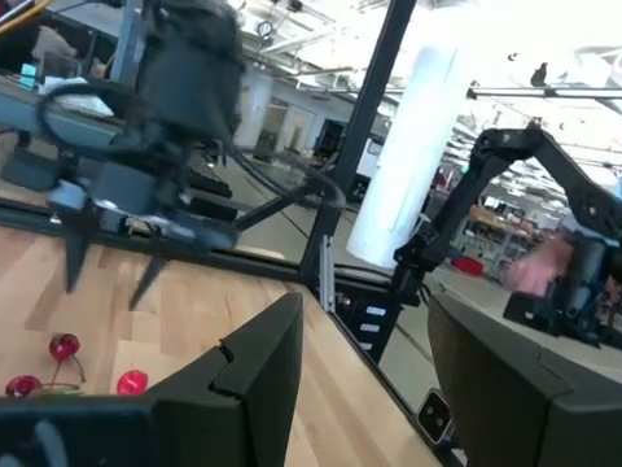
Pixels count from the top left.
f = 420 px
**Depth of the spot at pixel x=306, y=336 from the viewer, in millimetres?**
588 mm

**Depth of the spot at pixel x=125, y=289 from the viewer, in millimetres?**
545 mm

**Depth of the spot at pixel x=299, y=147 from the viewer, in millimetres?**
4293 mm

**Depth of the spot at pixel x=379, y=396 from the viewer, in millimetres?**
505 mm

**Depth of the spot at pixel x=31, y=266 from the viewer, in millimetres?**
527 mm

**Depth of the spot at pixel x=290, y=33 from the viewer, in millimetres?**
4361 mm

